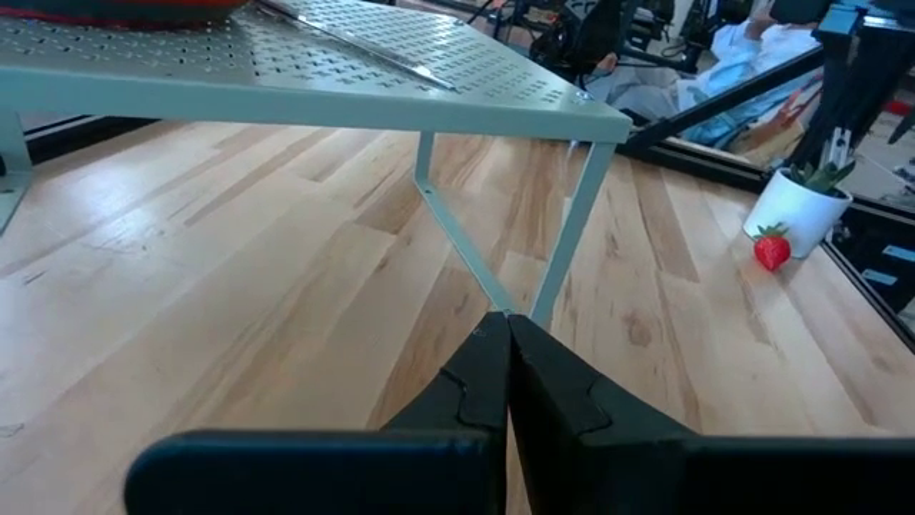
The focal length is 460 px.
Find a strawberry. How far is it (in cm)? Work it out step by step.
Pixel: (769, 248)
Edges: (768, 228), (774, 267)
Apparent size = √((774 − 768)² + (267 − 228)²) = 39 px
True size ≈ 4.2 cm
Depth = focal length × true size / apparent size = 460 × 4.2 / 39 = 49.5 cm
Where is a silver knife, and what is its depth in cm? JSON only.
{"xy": [382, 52], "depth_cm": 22.2}
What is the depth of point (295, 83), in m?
0.163
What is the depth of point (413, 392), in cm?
25.4
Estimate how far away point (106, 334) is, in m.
0.242
